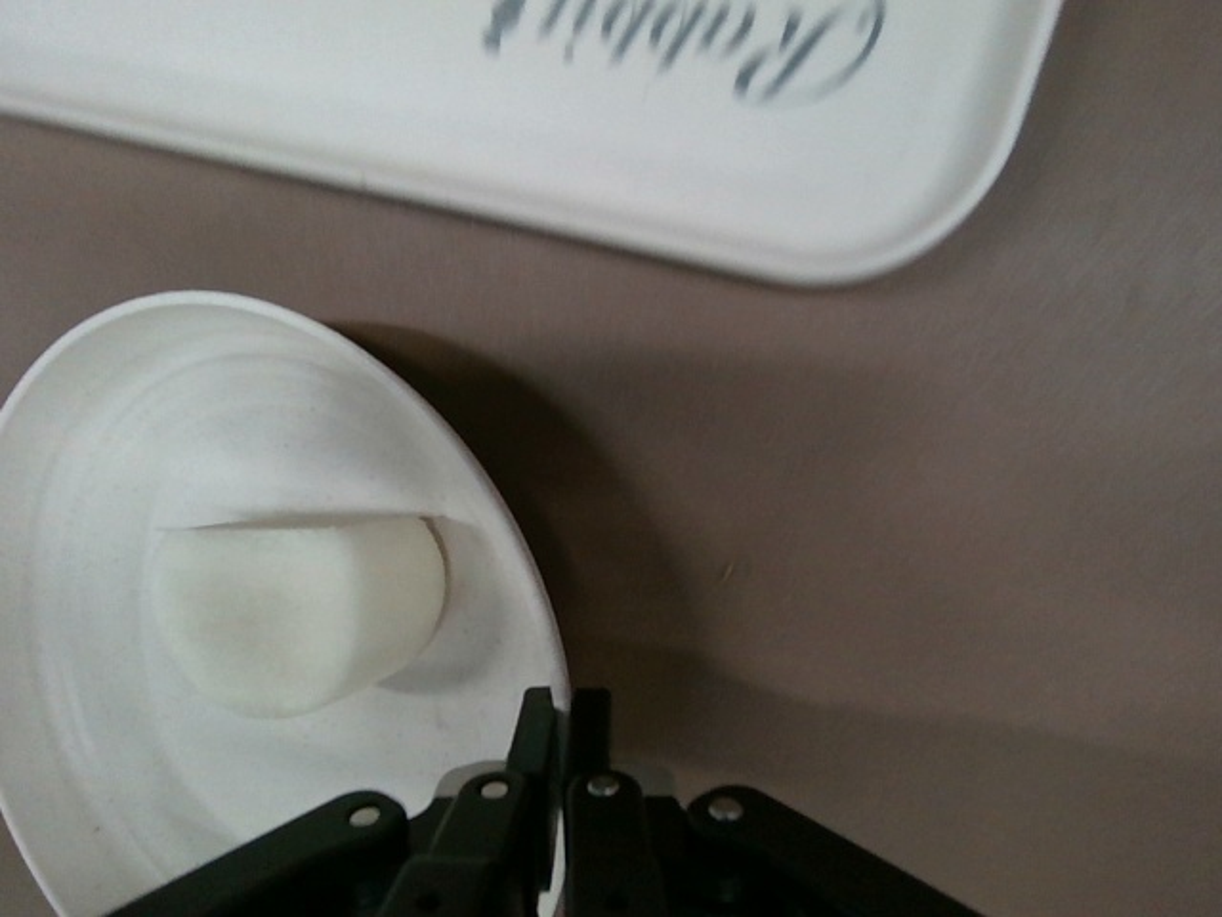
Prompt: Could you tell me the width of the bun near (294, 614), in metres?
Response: approximately 0.040 m

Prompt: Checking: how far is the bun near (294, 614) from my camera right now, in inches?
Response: approximately 6.1 in

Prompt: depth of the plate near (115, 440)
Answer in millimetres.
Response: approximately 191 mm

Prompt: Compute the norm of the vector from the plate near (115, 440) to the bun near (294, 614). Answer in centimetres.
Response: approximately 8.3 cm

